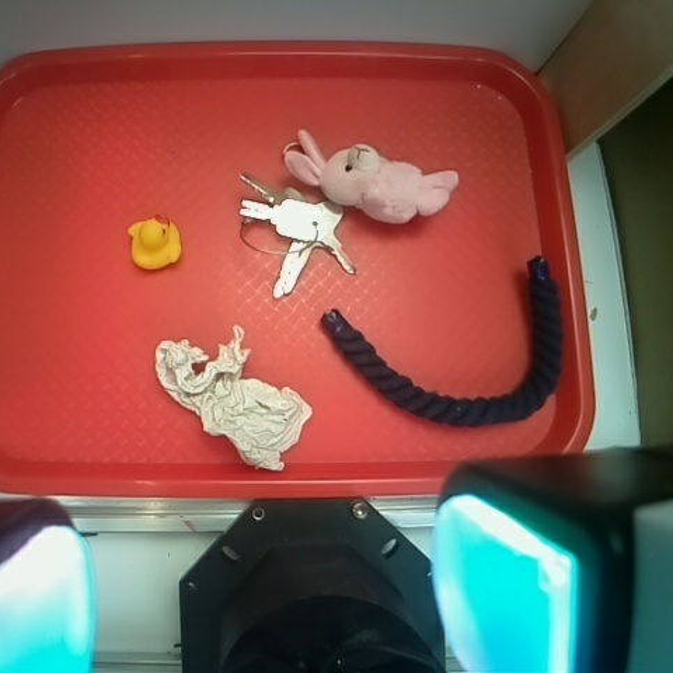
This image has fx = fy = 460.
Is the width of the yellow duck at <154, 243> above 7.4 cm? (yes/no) no
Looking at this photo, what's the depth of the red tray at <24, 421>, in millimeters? 282 mm
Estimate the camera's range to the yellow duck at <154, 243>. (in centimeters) 28.2 cm
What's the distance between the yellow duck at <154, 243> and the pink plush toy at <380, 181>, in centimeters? 14.1 cm
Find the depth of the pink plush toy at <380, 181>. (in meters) 0.274 m
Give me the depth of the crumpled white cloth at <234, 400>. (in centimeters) 27.1 cm
